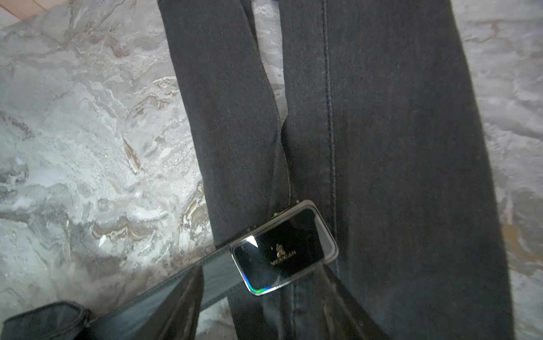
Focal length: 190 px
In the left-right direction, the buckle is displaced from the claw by 1.4cm to the right.
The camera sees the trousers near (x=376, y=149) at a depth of 14.1cm.
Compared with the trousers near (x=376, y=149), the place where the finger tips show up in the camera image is lower.
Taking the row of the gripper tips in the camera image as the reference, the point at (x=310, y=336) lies below it.
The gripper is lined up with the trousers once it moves 8.5cm to the right and 3.6cm up.
